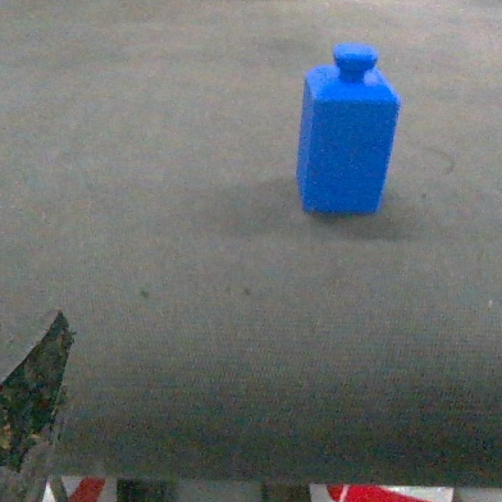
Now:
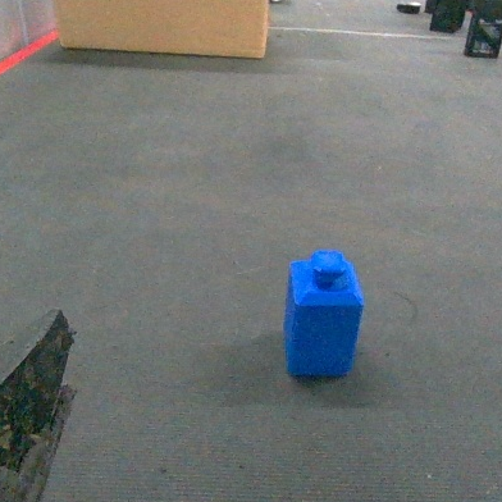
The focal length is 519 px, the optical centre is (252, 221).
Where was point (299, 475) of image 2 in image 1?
[322, 299]
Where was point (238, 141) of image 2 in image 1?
[239, 41]
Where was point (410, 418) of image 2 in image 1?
[458, 249]
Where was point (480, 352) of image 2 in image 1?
out of view
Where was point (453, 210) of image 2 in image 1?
[484, 92]
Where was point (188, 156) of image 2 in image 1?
[184, 50]
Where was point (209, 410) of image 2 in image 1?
[205, 239]
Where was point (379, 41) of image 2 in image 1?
out of view
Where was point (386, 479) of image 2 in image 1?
[435, 304]
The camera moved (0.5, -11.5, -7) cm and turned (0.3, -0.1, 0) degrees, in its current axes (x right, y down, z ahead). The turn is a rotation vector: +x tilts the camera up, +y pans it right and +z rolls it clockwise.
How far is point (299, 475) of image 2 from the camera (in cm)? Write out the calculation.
In image 1: (322, 299)
Lens distortion: small
With the camera's turn undone = (322, 299) rotated by (-0.3, 0.1, 0) degrees = (323, 302)
Disparity in y = 302 − 475 = -173 px
Pixels from centre = 302 − 221 = 81 px
Depth = (focal length × move down − pixels from centre × move ahead) ÷ disparity = (519 × (-11.5) − 81 × (-7)) ÷ (-173) = (-5968.5 − (-567)) ÷ (-173) = -5401.5 ÷ (-173) = 31.2 cm
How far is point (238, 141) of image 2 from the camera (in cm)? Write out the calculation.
In image 1: (239, 41)
Lens distortion: small
With the camera's turn undone = (239, 41) rotated by (-0.3, 0.1, 0) degrees = (240, 44)
Disparity in y = 44 − 141 = -97 px
Pixels from centre = 44 − 221 = -177 px
Depth = (focal length × move down − pixels from centre × move ahead) ÷ disparity = (519 × (-11.5) − (-177) × (-7)) ÷ (-97) = (-5968.5 − 1239) ÷ (-97) = -7207.5 ÷ (-97) = 74.3 cm
